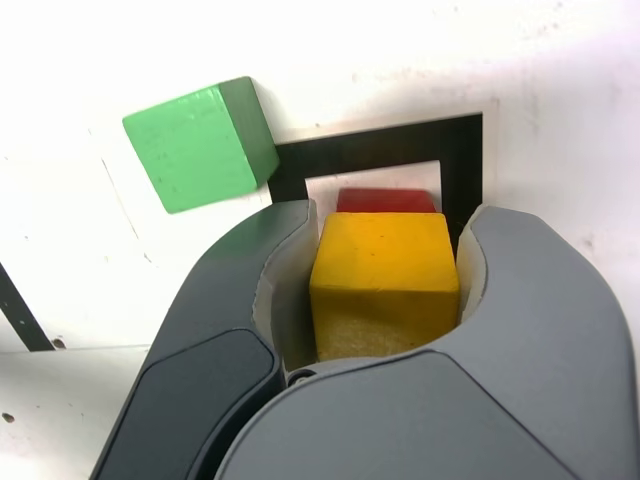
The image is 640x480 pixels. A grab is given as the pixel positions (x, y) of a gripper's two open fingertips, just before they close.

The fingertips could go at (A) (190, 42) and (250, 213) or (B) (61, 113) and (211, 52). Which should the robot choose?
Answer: A

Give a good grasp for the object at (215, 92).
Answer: [[181, 61], [255, 201]]

